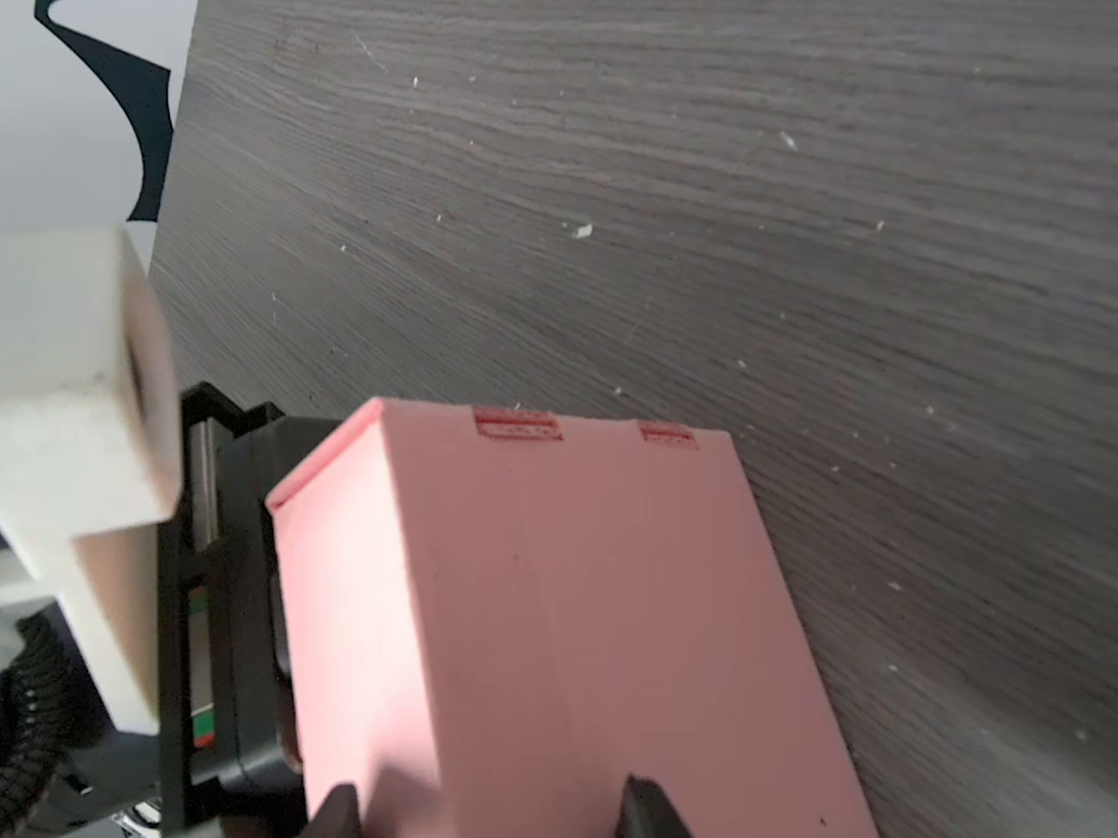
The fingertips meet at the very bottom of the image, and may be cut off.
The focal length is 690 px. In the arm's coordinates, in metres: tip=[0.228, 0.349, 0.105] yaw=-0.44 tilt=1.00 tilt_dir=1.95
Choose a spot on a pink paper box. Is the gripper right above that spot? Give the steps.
Pink paper box: pixel (544, 625)
Where the gripper would land: (788, 706)
Gap right in the picture ≈ 0.003 m
Gap up in the picture ≈ 0.024 m
Picture right, in the arm's axes = (cos(yaw), sin(yaw)) = (cos(-0.44), sin(-0.44)) = (0.905, -0.426)
Picture up, in the arm's axes = (-sin(yaw), cos(yaw)) = (0.426, 0.905)
Move = gap right × picture right + gap up × picture up = 0.003 × (0.905, -0.426) + 0.024 × (0.426, 0.905) = (0.013, 0.020) m
Target = tip + move = (0.228, 0.349) + (0.013, 0.020) = (0.241, 0.369) m
Distance to move = √(0.013² + 0.020²) = 0.024 m
Lined up (within 0.02 m)? 0.024 ≥ 0.02, so no
